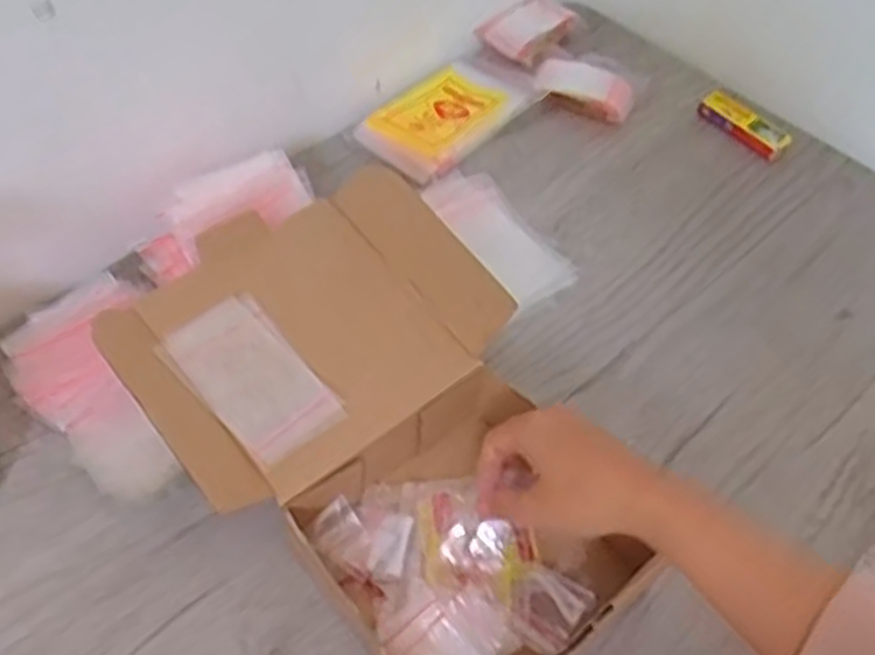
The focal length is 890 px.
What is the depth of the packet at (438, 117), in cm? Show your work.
Edges: (385, 161), (515, 65)
Physical size ≈ 14.3 cm
Size in the image = sqrt((515 - 385)^2 + (161 - 65)^2) = 162 px
Depth = focal length * physical size / size in the image = 890 * 14.3 / 162 = 78.6 cm
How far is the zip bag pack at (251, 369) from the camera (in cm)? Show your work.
Edges: (198, 316), (305, 443)
Physical size ≈ 9.7 cm
Size in the image = sqrt((305 - 198)^2 + (443 - 316)^2) = 166 px
Depth = focal length * physical size / size in the image = 890 * 9.7 / 166 = 52.0 cm
